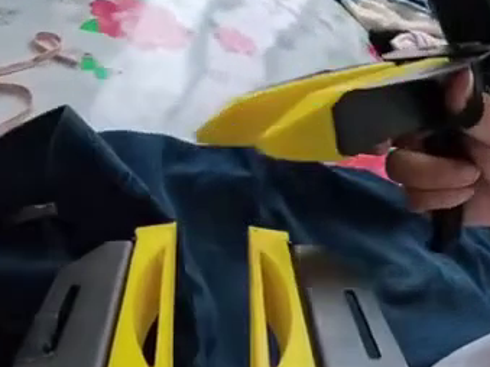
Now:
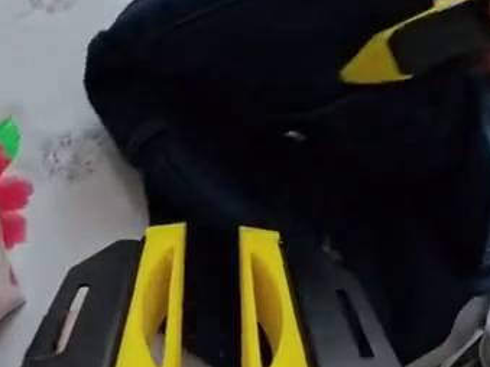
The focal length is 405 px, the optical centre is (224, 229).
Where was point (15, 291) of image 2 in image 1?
out of view
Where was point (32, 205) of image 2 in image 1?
out of view
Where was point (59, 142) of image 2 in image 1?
out of view
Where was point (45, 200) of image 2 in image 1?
out of view
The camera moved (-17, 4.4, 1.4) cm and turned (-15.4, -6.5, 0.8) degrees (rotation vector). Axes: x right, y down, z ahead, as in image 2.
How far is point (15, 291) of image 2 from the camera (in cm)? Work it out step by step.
Match in image 1: out of view, so can't triangulate
Depth ≈ 23.4 cm
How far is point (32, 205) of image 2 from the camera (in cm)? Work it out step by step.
Match in image 1: out of view, so can't triangulate
Depth ≈ 27.1 cm
